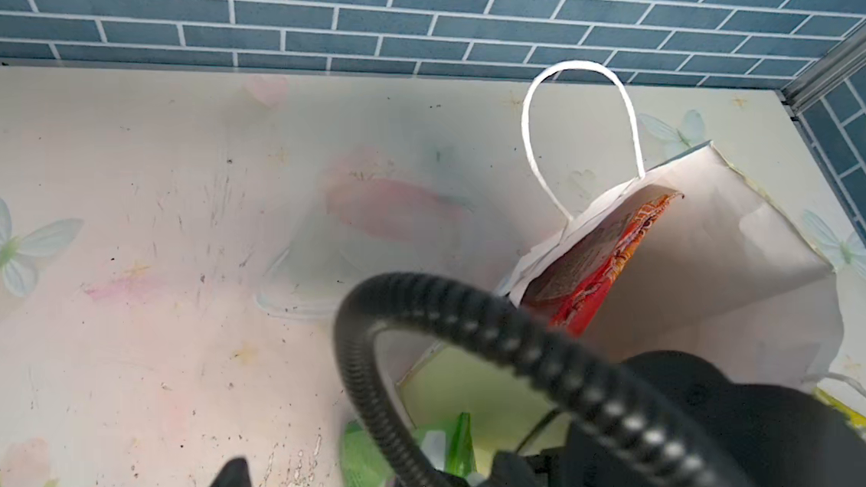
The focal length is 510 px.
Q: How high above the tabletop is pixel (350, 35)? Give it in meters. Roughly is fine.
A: 0.04
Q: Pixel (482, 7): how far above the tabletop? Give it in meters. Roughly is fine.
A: 0.10
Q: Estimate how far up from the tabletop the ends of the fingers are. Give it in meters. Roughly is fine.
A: 0.42
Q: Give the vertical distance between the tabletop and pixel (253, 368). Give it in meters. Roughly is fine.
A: 0.00
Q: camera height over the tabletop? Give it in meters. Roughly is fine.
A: 0.53
